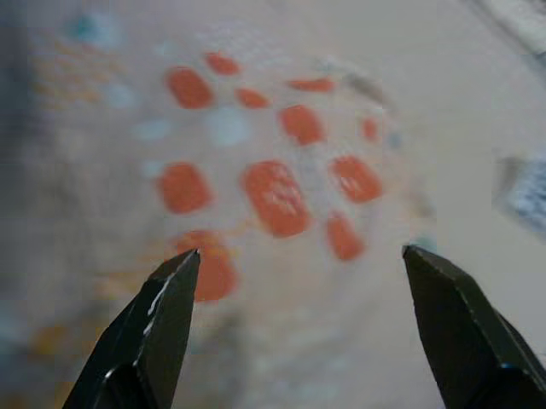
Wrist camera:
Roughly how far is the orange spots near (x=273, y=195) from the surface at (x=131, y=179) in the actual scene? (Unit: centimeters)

Approximately 7.4 centimeters

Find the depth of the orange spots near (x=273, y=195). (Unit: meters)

Approximately 0.191 meters

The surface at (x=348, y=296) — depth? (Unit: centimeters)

Approximately 18.4 centimeters

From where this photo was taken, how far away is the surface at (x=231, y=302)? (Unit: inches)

Approximately 6.3 inches

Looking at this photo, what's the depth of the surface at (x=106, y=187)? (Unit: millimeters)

Approximately 176 millimeters

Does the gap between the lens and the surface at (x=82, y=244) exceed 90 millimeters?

Yes

